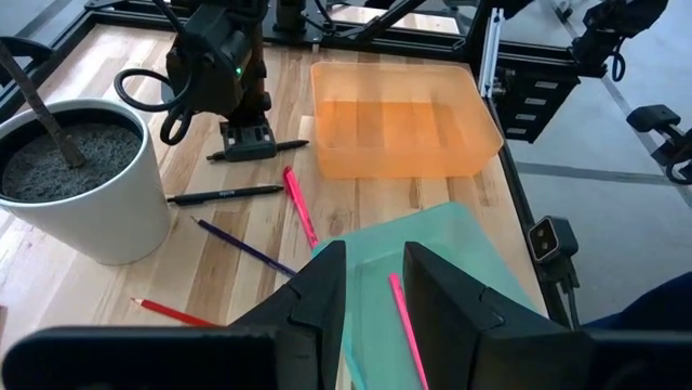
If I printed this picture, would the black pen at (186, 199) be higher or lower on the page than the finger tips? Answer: Higher
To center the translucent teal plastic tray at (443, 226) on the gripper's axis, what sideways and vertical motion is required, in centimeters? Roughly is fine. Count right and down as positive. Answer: 11, 12
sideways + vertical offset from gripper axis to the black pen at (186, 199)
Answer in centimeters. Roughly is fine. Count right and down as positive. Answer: -22, 10
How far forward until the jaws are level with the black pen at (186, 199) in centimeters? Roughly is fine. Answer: 32
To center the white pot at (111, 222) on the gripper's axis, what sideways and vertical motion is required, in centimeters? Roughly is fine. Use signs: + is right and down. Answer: -23, 7
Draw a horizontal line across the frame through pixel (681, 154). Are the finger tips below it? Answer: Yes
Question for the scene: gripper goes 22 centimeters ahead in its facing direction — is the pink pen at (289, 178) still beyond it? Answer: Yes
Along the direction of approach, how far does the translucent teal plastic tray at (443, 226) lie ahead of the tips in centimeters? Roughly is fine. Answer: 30
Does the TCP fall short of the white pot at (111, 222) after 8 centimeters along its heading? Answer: Yes
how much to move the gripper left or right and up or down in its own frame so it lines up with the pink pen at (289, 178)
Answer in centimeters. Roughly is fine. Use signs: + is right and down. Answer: -9, 8
